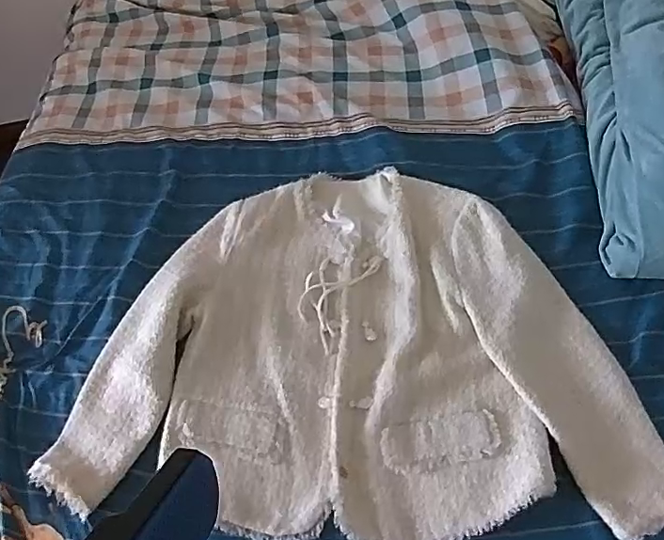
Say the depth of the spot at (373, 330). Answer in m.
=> 0.77m.
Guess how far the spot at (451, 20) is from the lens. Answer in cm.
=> 101cm.
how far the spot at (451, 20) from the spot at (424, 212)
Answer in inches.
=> 17in.
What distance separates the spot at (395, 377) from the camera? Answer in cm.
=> 72cm.
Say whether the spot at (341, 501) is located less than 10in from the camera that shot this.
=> No.
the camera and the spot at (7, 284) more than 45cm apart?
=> Yes.
